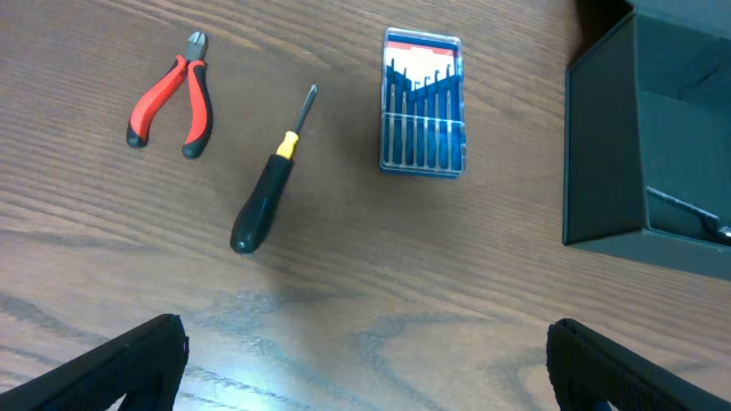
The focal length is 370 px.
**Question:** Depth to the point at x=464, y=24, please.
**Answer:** ~35.9 cm

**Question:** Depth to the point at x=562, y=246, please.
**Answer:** ~31.5 cm

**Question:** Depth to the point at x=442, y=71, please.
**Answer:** ~33.3 cm

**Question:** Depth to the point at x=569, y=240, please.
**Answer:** ~31.1 cm

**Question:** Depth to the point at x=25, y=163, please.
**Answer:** ~26.2 cm

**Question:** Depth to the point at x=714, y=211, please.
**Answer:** ~34.9 cm

